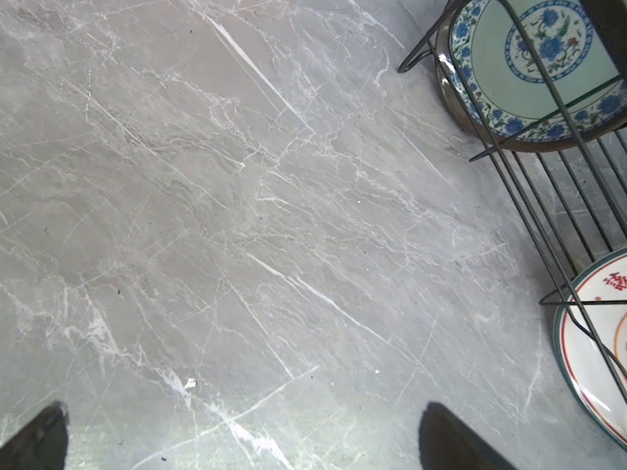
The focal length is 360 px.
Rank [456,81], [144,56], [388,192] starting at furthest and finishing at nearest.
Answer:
[456,81]
[388,192]
[144,56]

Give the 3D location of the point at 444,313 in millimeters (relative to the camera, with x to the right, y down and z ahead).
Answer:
(100, 58, 321)

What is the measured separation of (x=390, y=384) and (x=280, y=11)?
30.9 centimetres

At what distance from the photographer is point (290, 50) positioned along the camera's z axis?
0.321m

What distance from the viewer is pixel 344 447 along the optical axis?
26.8cm

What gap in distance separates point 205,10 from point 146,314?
0.798ft

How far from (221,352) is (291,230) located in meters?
0.098

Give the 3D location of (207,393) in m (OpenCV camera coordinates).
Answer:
(-0.072, 0.098, 0.239)

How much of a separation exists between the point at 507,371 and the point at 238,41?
1.107 ft

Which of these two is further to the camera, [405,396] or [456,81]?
[456,81]

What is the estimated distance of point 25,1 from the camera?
0.790 ft

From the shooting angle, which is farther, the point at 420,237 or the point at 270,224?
the point at 420,237

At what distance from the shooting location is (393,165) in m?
0.334

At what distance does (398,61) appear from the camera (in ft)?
1.190

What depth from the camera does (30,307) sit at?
206mm

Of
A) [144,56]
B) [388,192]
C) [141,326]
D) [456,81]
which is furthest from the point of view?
[456,81]

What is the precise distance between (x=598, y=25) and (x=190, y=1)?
0.276 meters

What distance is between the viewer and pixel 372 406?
0.924 ft

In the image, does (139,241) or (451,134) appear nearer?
(139,241)

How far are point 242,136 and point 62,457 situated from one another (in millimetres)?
239

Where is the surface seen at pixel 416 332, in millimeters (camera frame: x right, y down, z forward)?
(76, 70, 307)

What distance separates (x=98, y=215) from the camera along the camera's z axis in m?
0.232

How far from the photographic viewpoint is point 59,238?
0.219 metres
